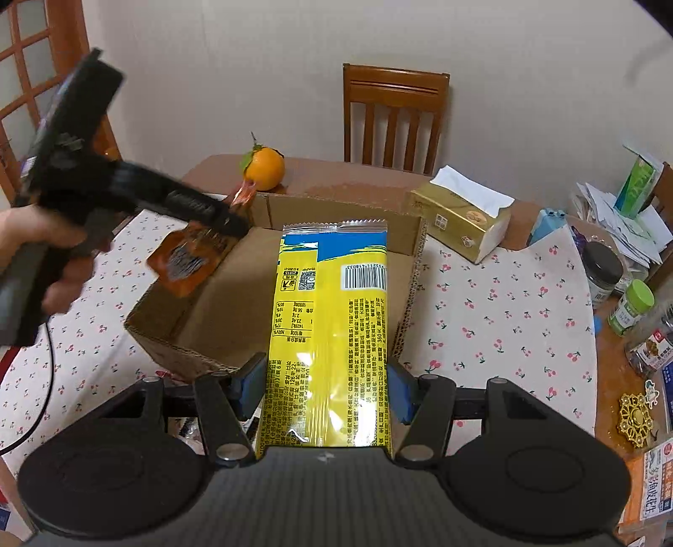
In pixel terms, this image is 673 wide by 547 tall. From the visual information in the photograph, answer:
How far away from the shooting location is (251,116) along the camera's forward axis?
4.059 ft

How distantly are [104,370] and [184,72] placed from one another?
1466mm

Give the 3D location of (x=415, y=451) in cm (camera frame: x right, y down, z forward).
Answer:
(1.8, 3.4, 5.7)

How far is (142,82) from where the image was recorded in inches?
47.54

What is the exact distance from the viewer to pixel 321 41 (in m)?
0.898

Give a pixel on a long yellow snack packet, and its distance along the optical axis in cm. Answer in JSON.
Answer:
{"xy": [332, 336], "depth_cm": 14.0}

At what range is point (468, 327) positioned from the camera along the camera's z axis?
0.334m

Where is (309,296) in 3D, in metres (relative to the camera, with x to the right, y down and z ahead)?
(-0.009, 0.003, 0.153)

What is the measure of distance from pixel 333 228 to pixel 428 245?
0.291m

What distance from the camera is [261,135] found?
1297 millimetres

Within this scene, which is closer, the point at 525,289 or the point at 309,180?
the point at 525,289

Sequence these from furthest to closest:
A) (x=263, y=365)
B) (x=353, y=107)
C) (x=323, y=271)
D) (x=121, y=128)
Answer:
(x=121, y=128), (x=353, y=107), (x=323, y=271), (x=263, y=365)

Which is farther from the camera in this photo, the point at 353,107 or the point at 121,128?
the point at 121,128

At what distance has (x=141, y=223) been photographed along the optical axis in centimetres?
50.7

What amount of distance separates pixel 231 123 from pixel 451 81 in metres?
0.991

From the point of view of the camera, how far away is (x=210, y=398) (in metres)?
0.079

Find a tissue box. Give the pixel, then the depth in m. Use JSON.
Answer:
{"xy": [460, 221], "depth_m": 0.382}

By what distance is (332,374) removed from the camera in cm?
13.0
